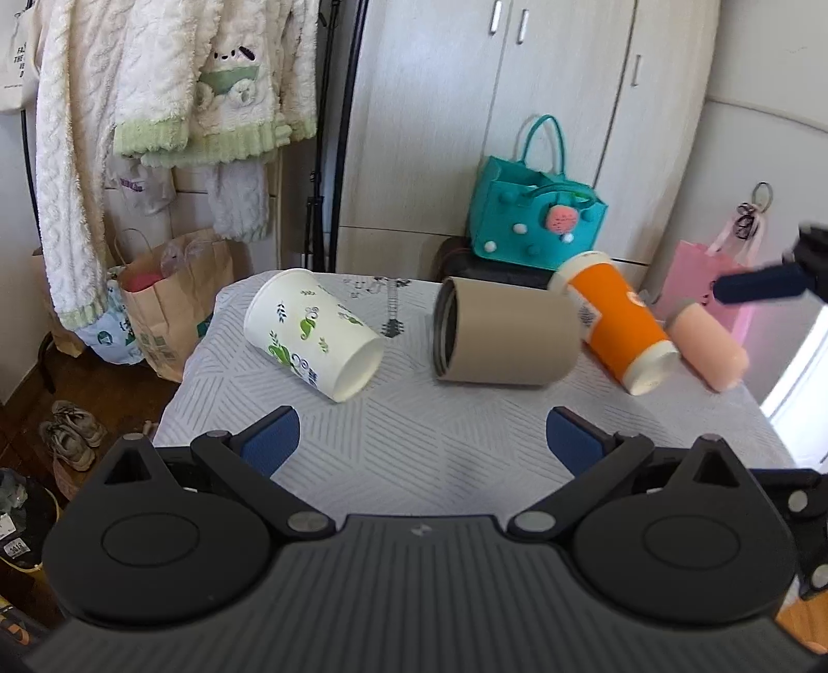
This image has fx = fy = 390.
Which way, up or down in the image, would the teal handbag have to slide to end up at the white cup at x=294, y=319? down
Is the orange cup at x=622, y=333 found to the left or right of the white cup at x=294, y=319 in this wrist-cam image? right
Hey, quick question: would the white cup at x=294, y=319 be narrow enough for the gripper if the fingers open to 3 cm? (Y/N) N
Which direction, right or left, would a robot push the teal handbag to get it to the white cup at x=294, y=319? left
